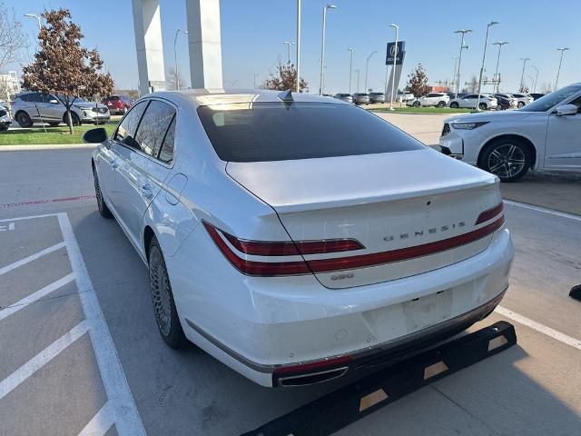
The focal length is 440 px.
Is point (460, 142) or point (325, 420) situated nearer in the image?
point (325, 420)

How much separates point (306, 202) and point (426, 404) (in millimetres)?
1394

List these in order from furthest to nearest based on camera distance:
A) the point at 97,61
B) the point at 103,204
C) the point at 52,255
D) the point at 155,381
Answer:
the point at 97,61 → the point at 103,204 → the point at 52,255 → the point at 155,381

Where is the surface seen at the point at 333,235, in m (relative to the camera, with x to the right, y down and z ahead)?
(0.18, 0.08, 1.86)

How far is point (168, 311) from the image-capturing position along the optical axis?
9.11 feet

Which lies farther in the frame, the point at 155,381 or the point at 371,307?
the point at 155,381

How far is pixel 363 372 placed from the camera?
2.60 metres

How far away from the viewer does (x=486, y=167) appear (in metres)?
7.93

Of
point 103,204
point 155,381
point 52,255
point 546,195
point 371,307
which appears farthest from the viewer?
point 546,195

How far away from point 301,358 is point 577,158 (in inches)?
291

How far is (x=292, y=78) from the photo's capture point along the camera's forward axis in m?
34.1

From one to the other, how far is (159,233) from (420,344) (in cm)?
163

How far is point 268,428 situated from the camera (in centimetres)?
197

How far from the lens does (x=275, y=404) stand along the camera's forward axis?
7.91 ft

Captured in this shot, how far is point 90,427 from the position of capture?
2236mm

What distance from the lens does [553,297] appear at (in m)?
3.59

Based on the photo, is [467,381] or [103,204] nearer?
[467,381]

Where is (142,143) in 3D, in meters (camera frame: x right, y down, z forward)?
(-1.19, -0.60, 3.53)

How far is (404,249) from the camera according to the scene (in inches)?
79.1

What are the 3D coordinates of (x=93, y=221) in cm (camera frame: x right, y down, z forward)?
(-259, 4, 577)

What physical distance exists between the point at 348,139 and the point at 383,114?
32.0 m

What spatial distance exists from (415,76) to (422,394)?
61.2 metres

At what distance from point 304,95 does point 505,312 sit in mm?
2326
